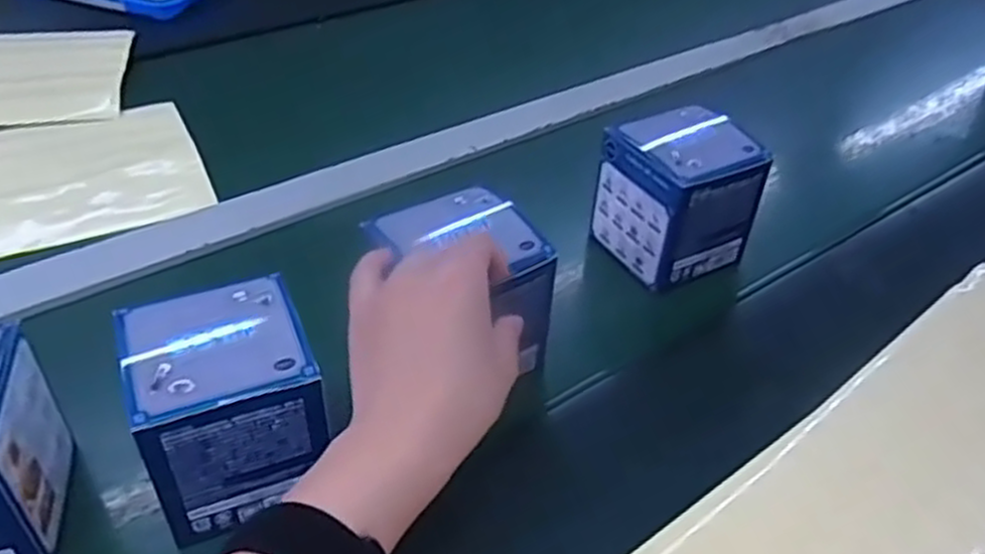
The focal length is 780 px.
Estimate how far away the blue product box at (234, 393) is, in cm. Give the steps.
Opposite edges: (183, 295), (236, 525)
Physical size ≈ 11.8 cm
Apparent size = sqrt((236 - 183)^2 + (525 - 295)^2) = 236 px
Distance from the camera = focal length * physical size / apparent size = 780 * 11.8 / 236 = 39.0 cm
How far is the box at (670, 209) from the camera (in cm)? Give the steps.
Opposite edges: (684, 106), (682, 283)
Physical size ≈ 12.5 cm
Apparent size = sqrt((684 - 682)^2 + (283 - 106)^2) = 177 px
Distance from the camera = focal length * physical size / apparent size = 780 * 12.5 / 177 = 55.1 cm
